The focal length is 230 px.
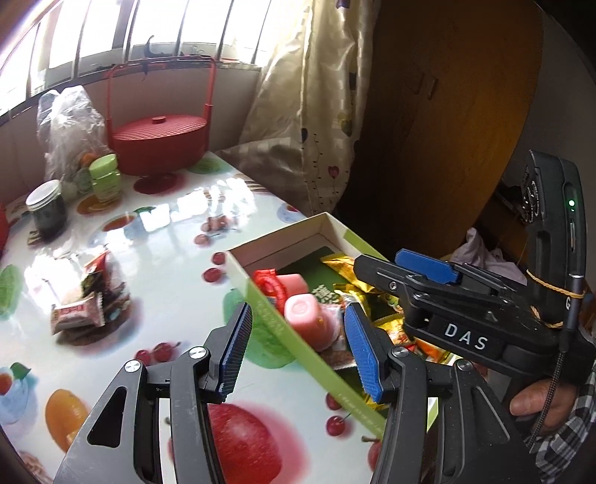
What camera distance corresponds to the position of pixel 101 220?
0.781ft

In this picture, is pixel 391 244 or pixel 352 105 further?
pixel 391 244

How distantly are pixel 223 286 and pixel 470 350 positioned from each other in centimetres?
21.2

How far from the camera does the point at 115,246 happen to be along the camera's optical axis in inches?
8.58

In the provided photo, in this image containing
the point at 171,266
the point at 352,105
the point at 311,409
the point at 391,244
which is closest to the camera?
the point at 311,409

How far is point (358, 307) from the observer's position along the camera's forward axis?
0.112m

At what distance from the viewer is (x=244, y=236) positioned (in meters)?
0.281

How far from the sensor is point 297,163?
0.627 m

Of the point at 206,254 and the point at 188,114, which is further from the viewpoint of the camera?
the point at 188,114

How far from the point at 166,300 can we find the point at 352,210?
3.051 ft

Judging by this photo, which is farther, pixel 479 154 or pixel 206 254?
pixel 479 154

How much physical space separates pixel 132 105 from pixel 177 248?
1.483 feet

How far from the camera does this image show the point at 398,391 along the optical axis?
60 mm

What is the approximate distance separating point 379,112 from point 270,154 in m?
0.491

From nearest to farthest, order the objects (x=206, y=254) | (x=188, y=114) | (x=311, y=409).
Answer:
(x=311, y=409), (x=206, y=254), (x=188, y=114)

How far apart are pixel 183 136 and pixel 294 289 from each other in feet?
1.142

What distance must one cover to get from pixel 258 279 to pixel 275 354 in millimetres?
69

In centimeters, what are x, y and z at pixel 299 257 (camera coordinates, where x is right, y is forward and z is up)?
(0.4, 27.4, -0.9)

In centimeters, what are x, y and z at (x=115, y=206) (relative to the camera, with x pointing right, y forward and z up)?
(-27.8, 26.6, 6.8)

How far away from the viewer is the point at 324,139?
2.009 feet

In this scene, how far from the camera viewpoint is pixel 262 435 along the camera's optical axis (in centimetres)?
13.0

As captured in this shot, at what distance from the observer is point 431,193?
29.92 inches

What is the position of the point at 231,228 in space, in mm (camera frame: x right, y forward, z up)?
(-83, 286, 28)
